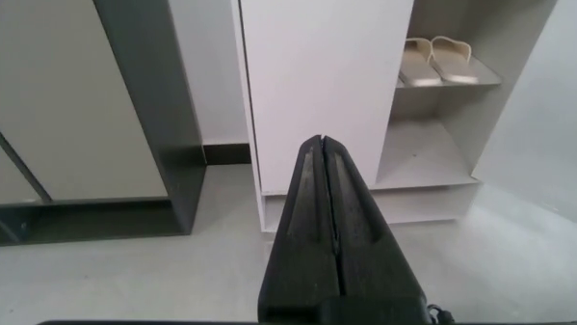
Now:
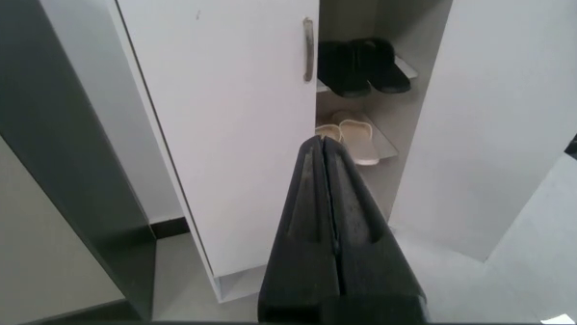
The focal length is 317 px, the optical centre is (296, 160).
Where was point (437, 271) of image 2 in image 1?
[524, 246]
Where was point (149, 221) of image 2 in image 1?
[203, 142]
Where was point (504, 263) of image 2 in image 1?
out of view
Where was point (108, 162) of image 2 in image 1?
[171, 55]
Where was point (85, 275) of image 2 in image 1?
[132, 157]
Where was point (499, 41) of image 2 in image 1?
out of view
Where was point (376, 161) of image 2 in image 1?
[473, 81]
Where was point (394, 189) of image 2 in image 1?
[489, 125]
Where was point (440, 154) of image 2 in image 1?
[568, 72]
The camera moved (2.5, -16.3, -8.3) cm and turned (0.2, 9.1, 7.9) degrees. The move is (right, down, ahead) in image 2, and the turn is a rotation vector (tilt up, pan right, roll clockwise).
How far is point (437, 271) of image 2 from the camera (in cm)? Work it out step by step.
Match in image 1: (524, 246)
Lens distortion: small
With the camera's turn undone = (524, 246) rotated by (-0.2, -9.1, -7.9) degrees = (464, 213)
Shift in y = 213 - 271 = -58 px
Pixels from centre = 213 - 160 = 53 px
Depth = (focal length · move down - pixels from centre · move ahead) / shift = (317 · (-16.3) - 53 · (-8.3)) / (-58) = (-5167.1 - (-439.9)) / (-58) = -4727.2 / (-58) = 81.5 cm
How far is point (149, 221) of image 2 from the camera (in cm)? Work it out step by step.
Match in image 1: (203, 142)
Lens distortion: small
With the camera's turn undone = (203, 142) rotated by (-0.2, -9.1, -7.9) degrees = (144, 159)
Shift in y = 159 - 221 = -62 px
Pixels from centre = 159 - 160 = -1 px
Depth = (focal length · move down - pixels from centre · move ahead) / shift = (317 · (-16.3) - (-1) · (-8.3)) / (-62) = (-5167.1 - 8.3) / (-62) = -5175.4 / (-62) = 83.5 cm
